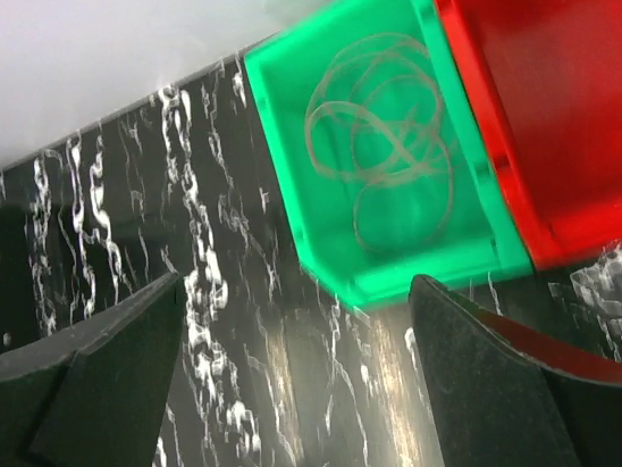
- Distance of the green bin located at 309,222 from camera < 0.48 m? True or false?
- true
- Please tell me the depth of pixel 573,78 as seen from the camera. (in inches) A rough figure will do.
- It's roughly 10 in from the lens.
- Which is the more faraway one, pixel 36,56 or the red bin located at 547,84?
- Pixel 36,56, by depth.
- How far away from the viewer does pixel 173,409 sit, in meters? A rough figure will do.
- Looks like 0.44 m.
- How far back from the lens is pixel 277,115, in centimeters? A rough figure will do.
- Its depth is about 28 cm.
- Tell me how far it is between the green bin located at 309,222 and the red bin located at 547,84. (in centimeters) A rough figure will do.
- Approximately 17 cm.
